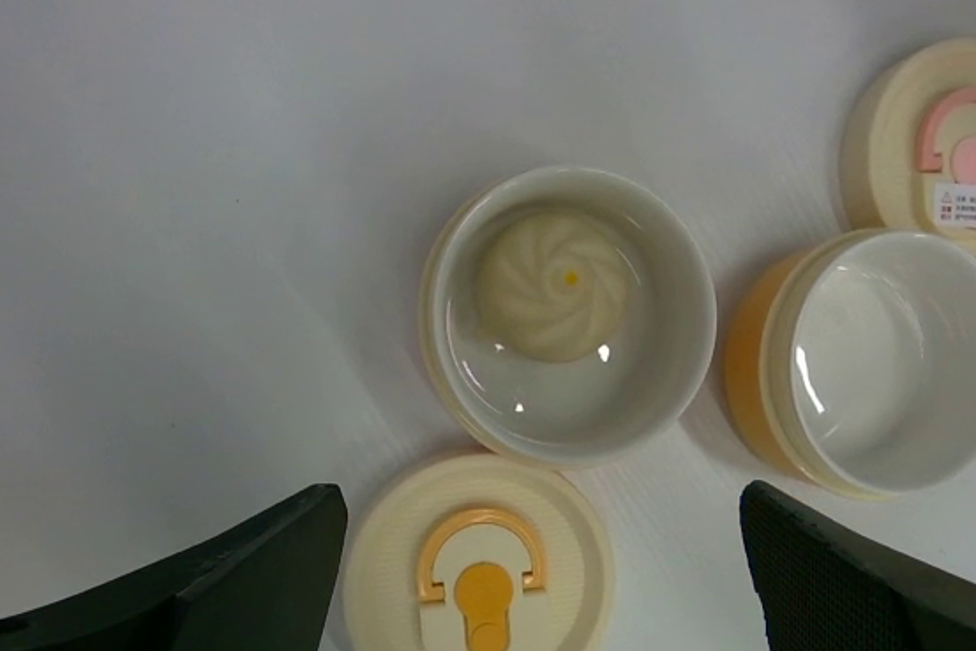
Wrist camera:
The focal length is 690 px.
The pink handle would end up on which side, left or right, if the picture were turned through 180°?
left
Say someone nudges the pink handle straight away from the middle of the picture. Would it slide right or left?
right
